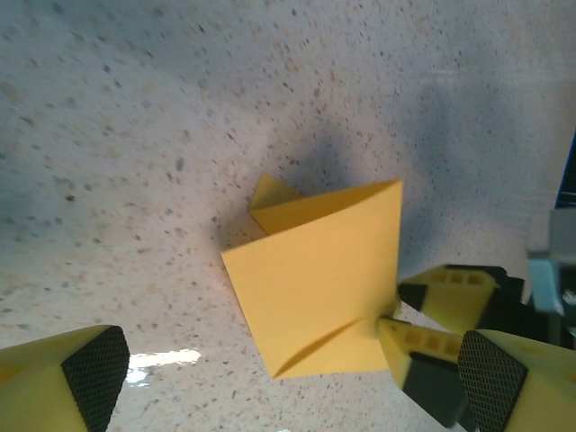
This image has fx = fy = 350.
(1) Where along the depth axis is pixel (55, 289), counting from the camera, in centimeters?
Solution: Pixel (55, 289) sits about 12.0 cm away.
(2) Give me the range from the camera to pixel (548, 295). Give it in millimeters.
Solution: 158 mm.
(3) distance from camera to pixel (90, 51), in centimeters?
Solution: The depth is 11.4 cm.
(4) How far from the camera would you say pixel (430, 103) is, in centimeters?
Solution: Looks like 26.6 cm.
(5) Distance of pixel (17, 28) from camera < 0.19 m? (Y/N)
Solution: Y
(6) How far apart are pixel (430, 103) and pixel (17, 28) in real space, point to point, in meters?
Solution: I get 0.252 m.
